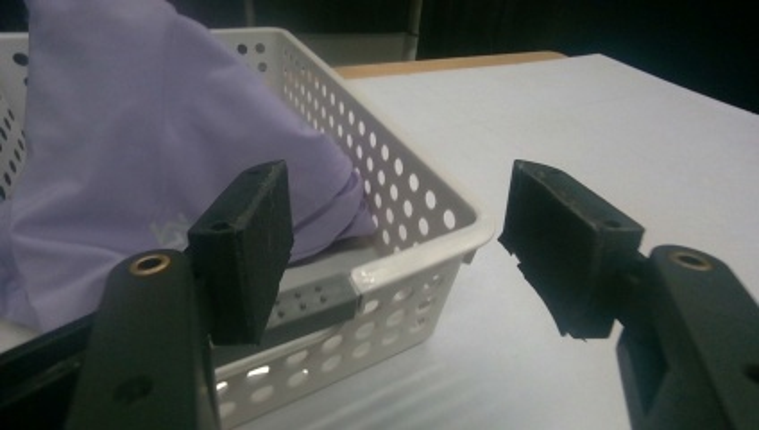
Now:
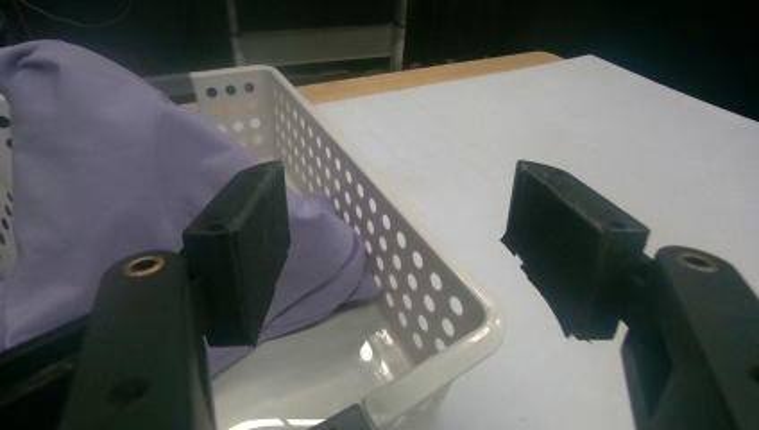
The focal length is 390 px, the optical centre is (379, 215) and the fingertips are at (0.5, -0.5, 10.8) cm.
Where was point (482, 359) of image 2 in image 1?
[472, 246]
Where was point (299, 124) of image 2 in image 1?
[307, 80]
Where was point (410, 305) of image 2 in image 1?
[405, 235]
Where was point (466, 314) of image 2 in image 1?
[458, 224]
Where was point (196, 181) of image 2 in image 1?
[202, 92]
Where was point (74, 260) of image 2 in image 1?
[79, 158]
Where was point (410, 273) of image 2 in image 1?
[407, 199]
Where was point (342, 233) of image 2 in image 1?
[341, 159]
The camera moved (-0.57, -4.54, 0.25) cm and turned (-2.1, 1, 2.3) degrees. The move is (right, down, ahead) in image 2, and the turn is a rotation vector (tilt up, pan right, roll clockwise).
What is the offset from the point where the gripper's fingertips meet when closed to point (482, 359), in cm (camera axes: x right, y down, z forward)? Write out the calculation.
In image 1: (472, 246)
Lens distortion: small
Corrected for the turn = (472, 246) rotated by (2.1, -1, -2.3) degrees = (466, 228)
Parallax in y = 228 - 359 = -131 px
Pixels from centre = 228 - 215 = 13 px
Depth = (focal length · move down - pixels from centre · move ahead) / parallax = (390 · (-4.54) - 13 · 0.25) / (-131) = (-1770.6 - 3.25) / (-131) = -1773.85 / (-131) = 13.5 cm
Right of the camera = (x - centre x) · depth / focal length = (482 - 379) · 13.5 / 390 = 3.6 cm
Down from the camera = (y - centre y) · depth / focal length = (359 - 215) · 13.5 / 390 = 5.0 cm
Offset = (right, down, depth) - fingertips = (3.6, 5.0, 13.5) - (0.5, -0.5, 10.8) = (3.1, 5.5, 2.7) cm
Would the fingertips close on that exact spot? no
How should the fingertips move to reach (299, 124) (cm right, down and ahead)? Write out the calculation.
In image 1: (307, 80)
Lens distortion: small
Corrected for the turn = (307, 80) rotated by (2.1, -1, -2.3) degrees = (293, 66)
Parallax in y = 66 - 124 = -58 px
Pixels from centre = 66 - 215 = -149 px
Depth = (focal length · move down - pixels from centre · move ahead) / parallax = (390 · (-4.54) - (-149) · 0.25) / (-58) = (-1770.6 - (-37.25)) / (-58) = -1733.35 / (-58) = 29.9 cm
Right of the camera = (x - centre x) · depth / focal length = (299 - 379) · 29.9 / 390 = -6.1 cm
Down from the camera = (y - centre y) · depth / focal length = (124 - 215) · 29.9 / 390 = -7.0 cm
Offset = (right, down, depth) - fingertips = (-6.1, -7.0, 29.9) - (0.5, -0.5, 10.8) = (-6.6, -6.5, 19.1) cm
Would the fingertips close on that exact spot? no
